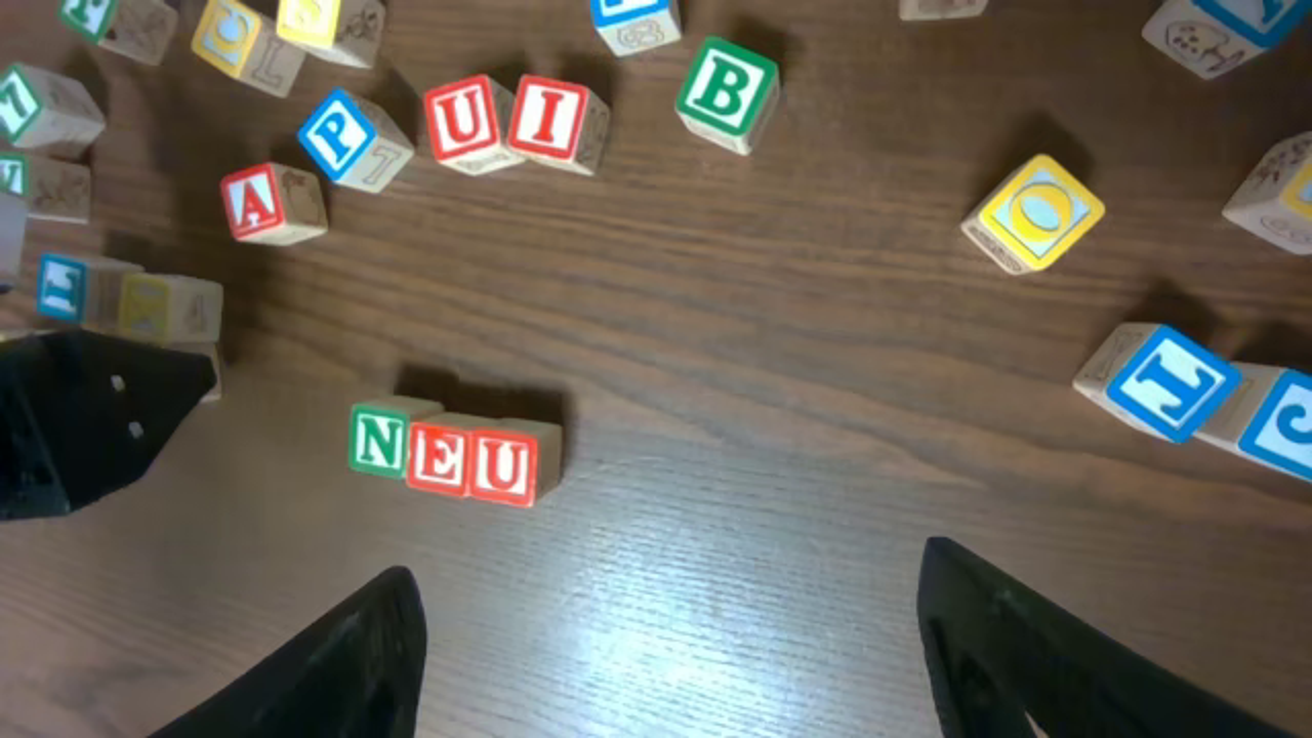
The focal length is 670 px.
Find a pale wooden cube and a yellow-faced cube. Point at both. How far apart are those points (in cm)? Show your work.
Pale wooden cube: pixel (52, 121), depth ≈ 33.1 cm
Yellow-faced cube: pixel (1040, 212), depth ≈ 22.6 cm
Gap across the image ≈ 43.9 cm
Depth gap = 33.1 - 22.6 = 10.5 cm
Straight-line distance = √(gap across the image² + depth gap²) = √(43.9² + 10.5²) = 45.1 cm
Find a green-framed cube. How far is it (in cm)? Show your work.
Location: (726, 105)
Edges: (708, 138), (751, 52)
Size in the image = √((751 - 708)² + (138 - 52)²) = 96 px
Physical size ≈ 3.4 cm
Distance from the camera = focal length × physical size / size in the image = 670 × 3.4 / 96 = 23.7 cm
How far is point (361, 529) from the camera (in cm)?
33.7
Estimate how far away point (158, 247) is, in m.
0.35
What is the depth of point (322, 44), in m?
0.29
